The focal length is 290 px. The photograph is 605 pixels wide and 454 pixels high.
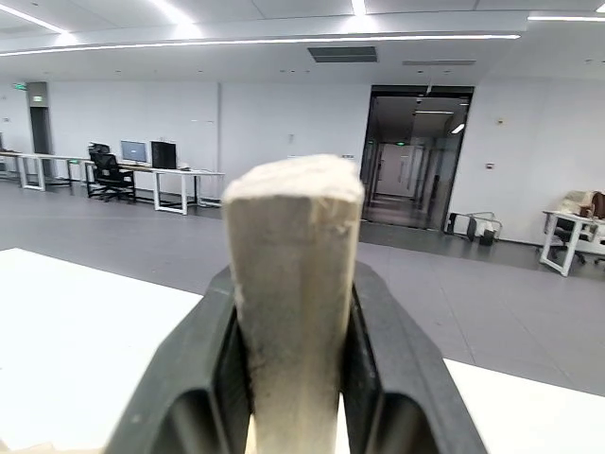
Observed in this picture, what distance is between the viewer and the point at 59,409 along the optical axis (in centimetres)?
27.7

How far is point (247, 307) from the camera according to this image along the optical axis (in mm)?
61

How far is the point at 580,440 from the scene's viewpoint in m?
0.298

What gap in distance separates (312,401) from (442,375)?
1.30 inches

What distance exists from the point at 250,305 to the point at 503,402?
42.5 cm

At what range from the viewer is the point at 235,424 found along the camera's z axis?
0.064 m

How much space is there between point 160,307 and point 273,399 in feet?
1.558

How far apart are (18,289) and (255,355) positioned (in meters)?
0.636

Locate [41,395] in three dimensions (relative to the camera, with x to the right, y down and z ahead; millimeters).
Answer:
(-265, 156, 289)

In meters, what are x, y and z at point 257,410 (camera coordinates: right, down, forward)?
(-0.011, 0.043, 0.074)

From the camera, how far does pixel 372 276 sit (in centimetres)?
7.6

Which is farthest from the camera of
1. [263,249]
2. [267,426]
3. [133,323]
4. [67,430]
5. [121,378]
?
[133,323]

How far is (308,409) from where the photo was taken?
0.074 meters

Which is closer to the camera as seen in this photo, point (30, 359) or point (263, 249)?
point (263, 249)

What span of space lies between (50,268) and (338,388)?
73.1 centimetres

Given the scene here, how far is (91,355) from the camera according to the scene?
0.356 meters

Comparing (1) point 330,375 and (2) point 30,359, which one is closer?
(1) point 330,375

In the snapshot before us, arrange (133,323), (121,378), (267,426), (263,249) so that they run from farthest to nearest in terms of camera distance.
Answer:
(133,323) → (121,378) → (267,426) → (263,249)

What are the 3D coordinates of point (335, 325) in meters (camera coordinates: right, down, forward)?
(0.007, 0.018, 0.063)

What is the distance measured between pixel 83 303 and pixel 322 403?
0.539m

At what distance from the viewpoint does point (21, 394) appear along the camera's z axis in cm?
28.5

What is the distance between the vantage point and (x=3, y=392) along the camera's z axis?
28.4 cm

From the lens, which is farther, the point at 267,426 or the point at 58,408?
the point at 58,408
